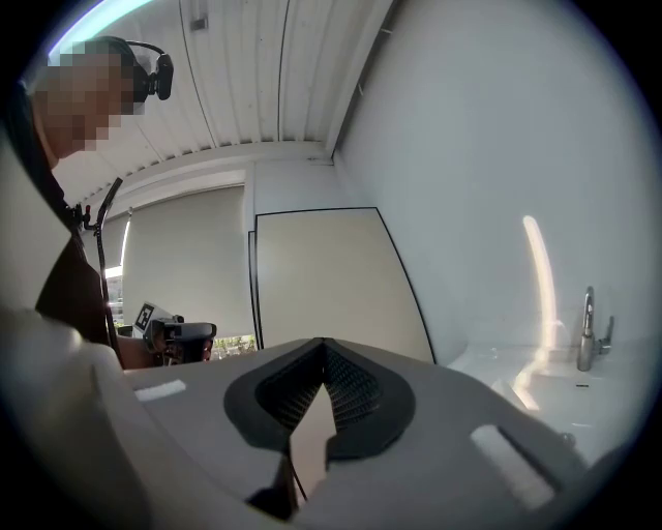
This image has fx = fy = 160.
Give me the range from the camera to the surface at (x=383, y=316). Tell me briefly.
0.8 m or so.
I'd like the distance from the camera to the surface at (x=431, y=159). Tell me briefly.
The depth is 0.6 m.
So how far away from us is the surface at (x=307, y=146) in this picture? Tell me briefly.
Estimated at 1.7 m.
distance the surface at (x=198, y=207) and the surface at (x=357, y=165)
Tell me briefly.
About 1.9 m, straight-line.
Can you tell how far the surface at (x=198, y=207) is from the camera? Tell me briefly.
Looks like 1.5 m.
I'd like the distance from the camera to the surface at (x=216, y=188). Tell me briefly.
The surface at (x=216, y=188) sits about 1.6 m away.
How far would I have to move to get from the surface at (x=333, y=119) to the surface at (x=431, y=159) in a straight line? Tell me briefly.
It's about 1.2 m.
